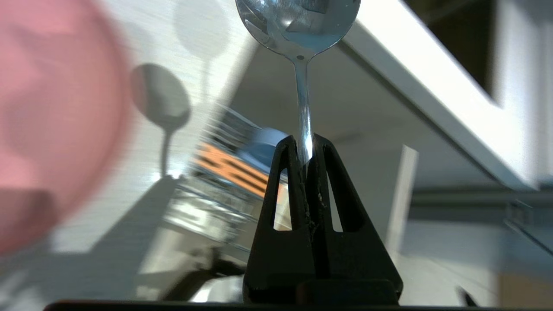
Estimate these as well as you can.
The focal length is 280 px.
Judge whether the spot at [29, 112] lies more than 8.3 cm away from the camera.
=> yes
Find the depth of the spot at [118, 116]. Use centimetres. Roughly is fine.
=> 22 cm
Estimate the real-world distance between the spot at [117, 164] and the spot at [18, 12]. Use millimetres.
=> 124 mm
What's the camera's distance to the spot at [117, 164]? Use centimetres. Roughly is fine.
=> 21 cm
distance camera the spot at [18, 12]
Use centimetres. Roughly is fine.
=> 20 cm
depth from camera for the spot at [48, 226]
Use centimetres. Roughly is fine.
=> 19 cm
